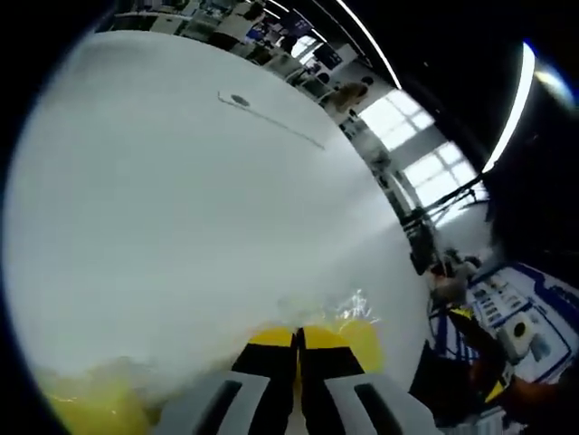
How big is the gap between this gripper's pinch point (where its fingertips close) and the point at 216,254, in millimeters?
69

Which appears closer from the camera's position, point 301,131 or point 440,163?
point 301,131

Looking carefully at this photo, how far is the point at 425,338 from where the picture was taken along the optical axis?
38.3cm

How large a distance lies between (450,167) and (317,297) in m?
4.615

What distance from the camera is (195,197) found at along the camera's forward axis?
0.139m

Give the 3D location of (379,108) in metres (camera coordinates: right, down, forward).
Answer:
(2.043, -3.222, 3.776)

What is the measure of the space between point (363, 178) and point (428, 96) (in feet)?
14.465

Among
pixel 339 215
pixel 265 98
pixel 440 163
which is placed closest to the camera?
pixel 339 215

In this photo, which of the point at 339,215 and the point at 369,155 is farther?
the point at 369,155

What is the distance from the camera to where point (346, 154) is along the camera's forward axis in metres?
0.613

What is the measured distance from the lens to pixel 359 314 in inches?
8.55

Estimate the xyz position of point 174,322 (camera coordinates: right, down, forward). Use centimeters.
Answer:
(-7.4, 5.1, 8.7)

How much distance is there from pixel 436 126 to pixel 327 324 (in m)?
4.995

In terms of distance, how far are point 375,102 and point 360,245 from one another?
5.261 metres

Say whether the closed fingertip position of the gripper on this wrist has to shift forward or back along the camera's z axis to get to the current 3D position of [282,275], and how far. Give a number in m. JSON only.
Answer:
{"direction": "forward", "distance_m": 0.043}

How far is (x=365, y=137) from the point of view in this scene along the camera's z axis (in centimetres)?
383.3

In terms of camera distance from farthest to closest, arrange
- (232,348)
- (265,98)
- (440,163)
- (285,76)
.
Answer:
(440,163) → (285,76) → (265,98) → (232,348)

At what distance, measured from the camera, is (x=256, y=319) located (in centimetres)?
12.8

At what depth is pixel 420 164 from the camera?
3438 mm

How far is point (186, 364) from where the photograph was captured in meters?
0.078

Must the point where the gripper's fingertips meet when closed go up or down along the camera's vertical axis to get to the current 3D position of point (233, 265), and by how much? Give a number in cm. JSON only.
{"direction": "up", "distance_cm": 2.7}

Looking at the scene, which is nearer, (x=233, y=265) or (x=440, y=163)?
(x=233, y=265)

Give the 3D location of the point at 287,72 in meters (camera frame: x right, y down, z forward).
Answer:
(-0.150, -2.041, 1.750)

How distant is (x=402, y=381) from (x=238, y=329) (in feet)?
0.964

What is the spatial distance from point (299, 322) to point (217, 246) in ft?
0.304

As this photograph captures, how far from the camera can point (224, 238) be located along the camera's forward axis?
14.3 cm

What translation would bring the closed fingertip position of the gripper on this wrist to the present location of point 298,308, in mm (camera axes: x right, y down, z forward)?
(2, 14, 35)
